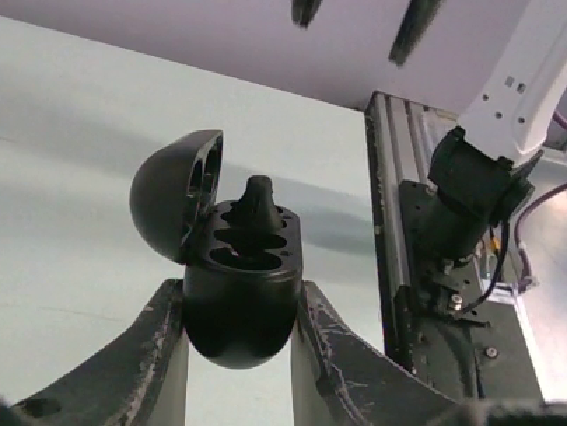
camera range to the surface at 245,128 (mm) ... 718
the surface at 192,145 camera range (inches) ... 5.0
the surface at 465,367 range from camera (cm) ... 52.5
